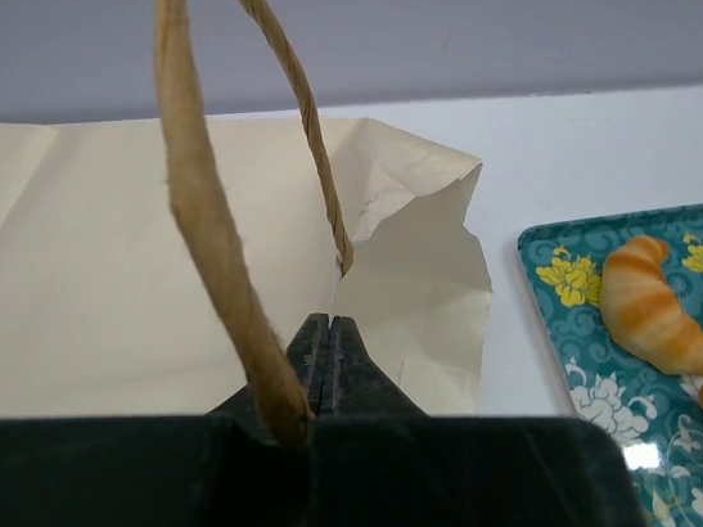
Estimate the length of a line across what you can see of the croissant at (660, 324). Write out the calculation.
Physical size ≈ 10.5 cm
Opposite edges: (613, 252), (693, 375)
Size in pixels = √((693 - 613)² + (375 - 252)²) = 147 px
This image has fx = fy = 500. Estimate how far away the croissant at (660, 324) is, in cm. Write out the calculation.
Depth = focal length × physical size / size in pixels = 500 × 10.5 / 147 = 35.7 cm
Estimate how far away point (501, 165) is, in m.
0.472
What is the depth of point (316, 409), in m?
0.081
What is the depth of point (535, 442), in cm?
3.3
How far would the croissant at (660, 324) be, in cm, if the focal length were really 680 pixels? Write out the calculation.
Depth = focal length × physical size / size in pixels = 680 × 10.5 / 147 = 48.6 cm
